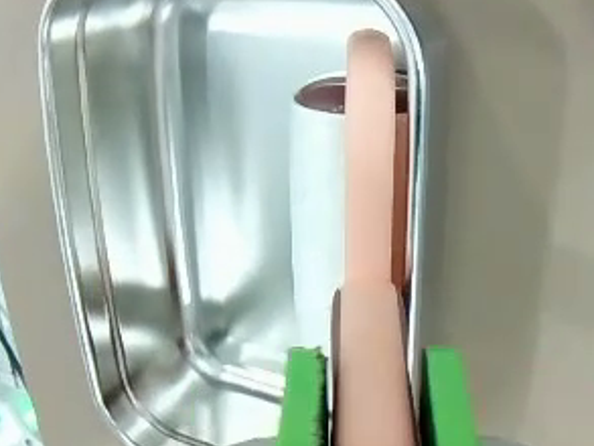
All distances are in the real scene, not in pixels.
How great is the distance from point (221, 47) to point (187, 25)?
0.049 ft

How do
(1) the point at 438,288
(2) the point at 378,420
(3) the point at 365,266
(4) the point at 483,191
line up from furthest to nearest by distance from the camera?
(1) the point at 438,288
(4) the point at 483,191
(3) the point at 365,266
(2) the point at 378,420

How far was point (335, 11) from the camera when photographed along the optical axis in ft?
0.751

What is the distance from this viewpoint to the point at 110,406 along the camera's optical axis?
0.891 ft

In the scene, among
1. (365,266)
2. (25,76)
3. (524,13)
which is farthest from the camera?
(25,76)

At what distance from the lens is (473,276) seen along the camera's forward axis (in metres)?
0.242

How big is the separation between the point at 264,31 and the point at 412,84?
8.8 centimetres

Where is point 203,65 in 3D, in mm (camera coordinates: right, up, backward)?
(-34, 56, -261)

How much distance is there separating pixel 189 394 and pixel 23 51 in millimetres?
163

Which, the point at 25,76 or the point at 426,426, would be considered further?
the point at 25,76

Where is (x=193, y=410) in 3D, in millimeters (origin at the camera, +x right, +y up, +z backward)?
(-43, -76, -292)

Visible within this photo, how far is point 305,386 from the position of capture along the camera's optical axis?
13.9cm

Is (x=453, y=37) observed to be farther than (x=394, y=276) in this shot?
Yes

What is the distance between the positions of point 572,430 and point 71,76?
8.36 inches

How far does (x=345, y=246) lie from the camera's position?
181 mm

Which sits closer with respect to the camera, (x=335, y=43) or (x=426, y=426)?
(x=426, y=426)

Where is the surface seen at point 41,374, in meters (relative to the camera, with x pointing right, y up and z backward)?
(-0.141, -0.082, -0.384)

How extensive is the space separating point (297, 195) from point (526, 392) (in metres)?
0.113

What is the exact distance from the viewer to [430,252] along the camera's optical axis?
0.247m

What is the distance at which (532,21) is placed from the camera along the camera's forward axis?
7.99 inches

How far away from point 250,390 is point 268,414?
0.049 feet

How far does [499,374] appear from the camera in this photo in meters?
0.251

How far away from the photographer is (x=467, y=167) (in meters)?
0.229
